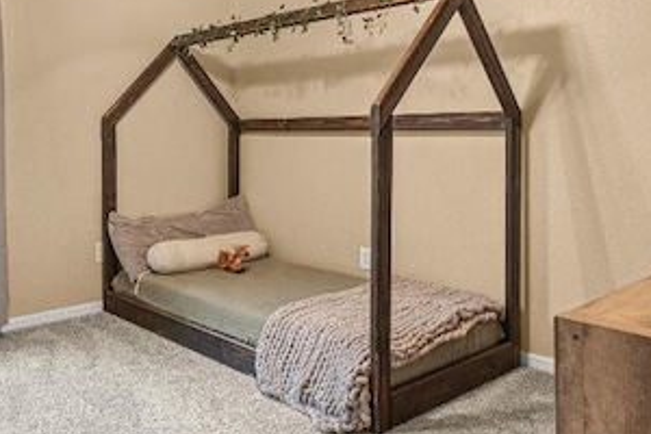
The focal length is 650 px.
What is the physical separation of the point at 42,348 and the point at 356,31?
8.33ft

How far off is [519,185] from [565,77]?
1.80ft

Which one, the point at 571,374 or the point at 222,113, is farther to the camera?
the point at 222,113

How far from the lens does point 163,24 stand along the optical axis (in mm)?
4121

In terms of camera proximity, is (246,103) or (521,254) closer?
(521,254)

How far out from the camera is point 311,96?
4.17 meters

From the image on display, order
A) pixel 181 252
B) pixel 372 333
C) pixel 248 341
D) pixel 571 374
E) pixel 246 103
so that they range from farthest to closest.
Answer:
pixel 246 103 → pixel 181 252 → pixel 248 341 → pixel 372 333 → pixel 571 374

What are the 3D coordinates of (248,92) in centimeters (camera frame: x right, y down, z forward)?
(-56, -89, 454)

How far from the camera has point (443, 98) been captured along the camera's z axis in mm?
3578

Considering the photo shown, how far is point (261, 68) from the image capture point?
14.5 feet

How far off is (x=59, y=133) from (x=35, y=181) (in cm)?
32

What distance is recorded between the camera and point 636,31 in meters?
2.98

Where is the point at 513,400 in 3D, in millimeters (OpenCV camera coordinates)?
(743, 736, 3032)

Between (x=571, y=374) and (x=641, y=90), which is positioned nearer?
(x=571, y=374)

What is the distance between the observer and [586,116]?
3165mm

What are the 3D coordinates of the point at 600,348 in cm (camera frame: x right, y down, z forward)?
(45, 21, 126)

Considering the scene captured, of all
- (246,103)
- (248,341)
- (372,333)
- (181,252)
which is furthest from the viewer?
(246,103)

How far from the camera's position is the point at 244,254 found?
13.2ft

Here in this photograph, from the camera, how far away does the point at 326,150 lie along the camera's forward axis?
4.13 m

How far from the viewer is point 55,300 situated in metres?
3.75

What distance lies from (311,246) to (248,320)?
1214 mm

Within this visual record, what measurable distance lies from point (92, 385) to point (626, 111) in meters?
2.64

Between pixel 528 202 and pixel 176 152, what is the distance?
218 centimetres
